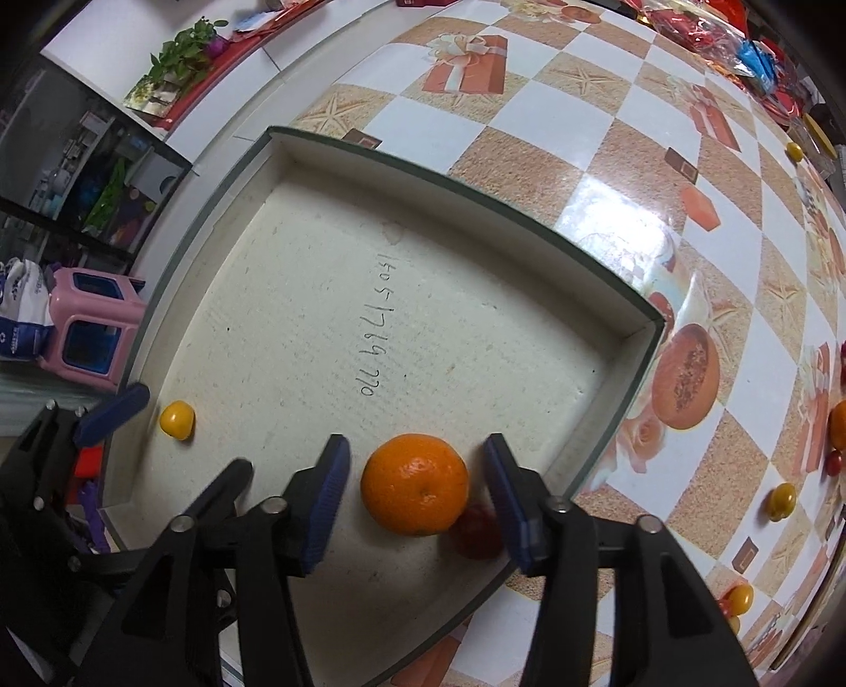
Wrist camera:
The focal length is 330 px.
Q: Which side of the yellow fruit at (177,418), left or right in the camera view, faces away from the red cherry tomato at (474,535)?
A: left
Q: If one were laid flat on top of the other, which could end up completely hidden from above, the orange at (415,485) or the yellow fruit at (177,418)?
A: the yellow fruit
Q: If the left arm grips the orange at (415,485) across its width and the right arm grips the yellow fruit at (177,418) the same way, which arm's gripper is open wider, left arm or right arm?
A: left arm
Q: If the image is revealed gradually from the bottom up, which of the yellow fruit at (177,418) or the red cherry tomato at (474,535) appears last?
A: the yellow fruit
